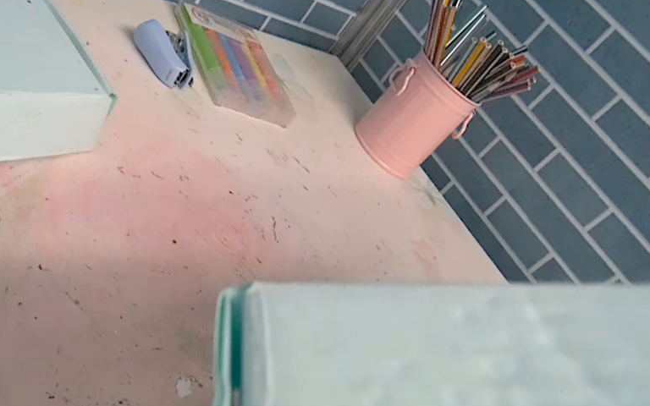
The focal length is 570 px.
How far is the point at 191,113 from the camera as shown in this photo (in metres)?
0.508

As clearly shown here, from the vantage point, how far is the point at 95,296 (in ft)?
1.000

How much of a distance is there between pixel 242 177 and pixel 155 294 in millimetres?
178

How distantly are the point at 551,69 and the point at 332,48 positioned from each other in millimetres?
325

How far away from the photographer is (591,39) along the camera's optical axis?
0.782m

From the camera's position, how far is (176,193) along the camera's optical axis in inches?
16.53

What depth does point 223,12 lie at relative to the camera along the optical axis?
756 mm

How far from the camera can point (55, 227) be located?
0.317 meters

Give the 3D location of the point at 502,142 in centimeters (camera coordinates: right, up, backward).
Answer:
(23.2, 6.9, -83.9)

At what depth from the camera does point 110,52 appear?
0.483 metres

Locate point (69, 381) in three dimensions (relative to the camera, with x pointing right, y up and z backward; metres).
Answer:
(-0.128, -0.083, -0.261)

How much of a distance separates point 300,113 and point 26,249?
41.6cm

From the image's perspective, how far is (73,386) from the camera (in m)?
0.259

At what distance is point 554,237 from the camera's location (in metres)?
0.801

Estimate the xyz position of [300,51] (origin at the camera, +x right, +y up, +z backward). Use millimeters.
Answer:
(-44, 191, -818)

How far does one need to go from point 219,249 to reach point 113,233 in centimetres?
8.5

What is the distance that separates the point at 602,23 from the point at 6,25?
687mm
